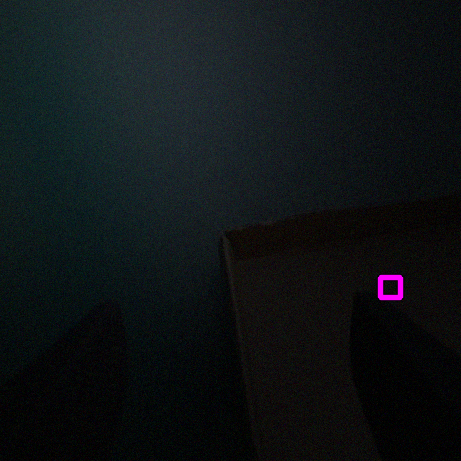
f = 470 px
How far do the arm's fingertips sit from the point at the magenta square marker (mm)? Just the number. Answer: 287
